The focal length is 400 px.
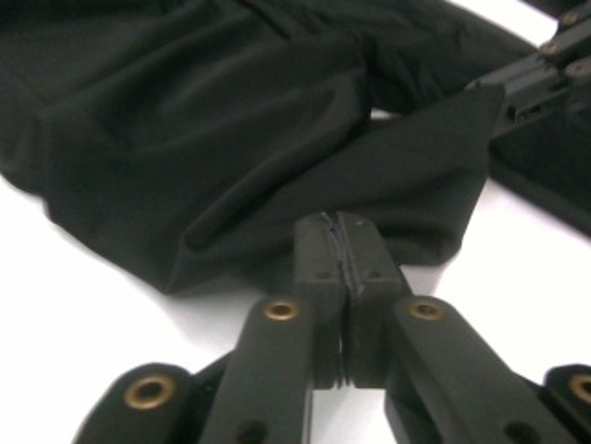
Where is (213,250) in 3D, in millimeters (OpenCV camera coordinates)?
(-26, 9, 129)

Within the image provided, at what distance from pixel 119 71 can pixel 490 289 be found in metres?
0.220

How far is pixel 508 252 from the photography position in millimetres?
213

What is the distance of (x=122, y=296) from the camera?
147 millimetres

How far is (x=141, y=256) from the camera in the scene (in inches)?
5.82

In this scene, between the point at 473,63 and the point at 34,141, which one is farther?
the point at 473,63

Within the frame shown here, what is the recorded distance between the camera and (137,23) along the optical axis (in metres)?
0.238

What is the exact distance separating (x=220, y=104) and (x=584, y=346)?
0.211 m

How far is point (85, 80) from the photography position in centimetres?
20.0

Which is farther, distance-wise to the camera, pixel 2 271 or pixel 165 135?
pixel 165 135

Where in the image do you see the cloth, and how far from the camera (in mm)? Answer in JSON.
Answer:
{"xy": [270, 213], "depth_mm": 143}

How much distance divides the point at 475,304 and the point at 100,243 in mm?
166

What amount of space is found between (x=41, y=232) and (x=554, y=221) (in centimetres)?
26.6

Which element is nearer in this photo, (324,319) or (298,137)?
(324,319)

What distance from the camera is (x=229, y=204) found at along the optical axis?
140 mm

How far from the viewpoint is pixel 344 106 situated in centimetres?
19.1

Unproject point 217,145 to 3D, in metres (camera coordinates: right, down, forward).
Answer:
(-0.034, -0.033, 0.173)

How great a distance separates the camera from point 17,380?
4.85 inches
